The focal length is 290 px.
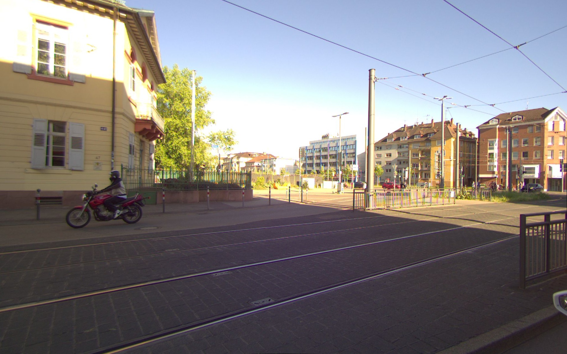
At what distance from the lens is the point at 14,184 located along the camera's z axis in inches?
470

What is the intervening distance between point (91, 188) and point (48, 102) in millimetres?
3885

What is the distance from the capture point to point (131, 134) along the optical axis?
52.5 feet

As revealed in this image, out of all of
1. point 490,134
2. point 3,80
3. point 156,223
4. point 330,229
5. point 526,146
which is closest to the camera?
point 330,229

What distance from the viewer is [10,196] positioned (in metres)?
11.9

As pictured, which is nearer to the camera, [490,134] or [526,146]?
[526,146]

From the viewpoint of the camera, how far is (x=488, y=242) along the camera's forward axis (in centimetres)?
657

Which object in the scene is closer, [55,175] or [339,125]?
[55,175]

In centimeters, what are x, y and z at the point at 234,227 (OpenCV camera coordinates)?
(-142, 128, 807)

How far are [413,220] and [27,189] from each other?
15.3m

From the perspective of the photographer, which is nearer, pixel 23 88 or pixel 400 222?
pixel 400 222

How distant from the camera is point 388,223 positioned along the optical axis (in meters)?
9.01

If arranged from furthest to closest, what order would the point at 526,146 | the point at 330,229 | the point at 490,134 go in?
the point at 490,134
the point at 526,146
the point at 330,229

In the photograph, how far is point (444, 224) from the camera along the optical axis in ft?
29.4

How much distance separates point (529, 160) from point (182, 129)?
83.3 metres

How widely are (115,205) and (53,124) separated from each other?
28.3 ft

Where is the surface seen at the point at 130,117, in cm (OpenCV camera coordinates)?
(-831, -317, 1551)

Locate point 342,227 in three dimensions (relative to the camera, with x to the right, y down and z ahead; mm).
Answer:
(1638, 1338, 8441)

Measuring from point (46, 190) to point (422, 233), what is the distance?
1472 cm

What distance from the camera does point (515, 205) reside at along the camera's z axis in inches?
661

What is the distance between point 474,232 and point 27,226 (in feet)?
40.8

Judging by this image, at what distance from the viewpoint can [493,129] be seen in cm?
7881

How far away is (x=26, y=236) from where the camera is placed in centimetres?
689
